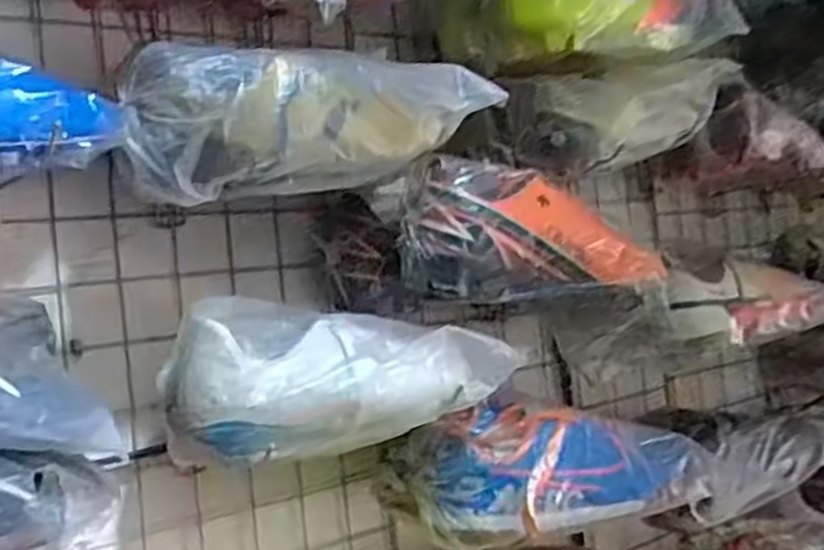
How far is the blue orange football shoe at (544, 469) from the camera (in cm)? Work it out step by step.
Opposite edges: (418, 516), (710, 452)
Physical size across the line of sight: about 25.2 cm
Size in pixels = sqrt((710 - 418)^2 + (516 - 452)^2) = 299 px
Focal length: about 830 px
Distance = focal length * physical size / size in pixels = 830 * 25.2 / 299 = 70.0 cm
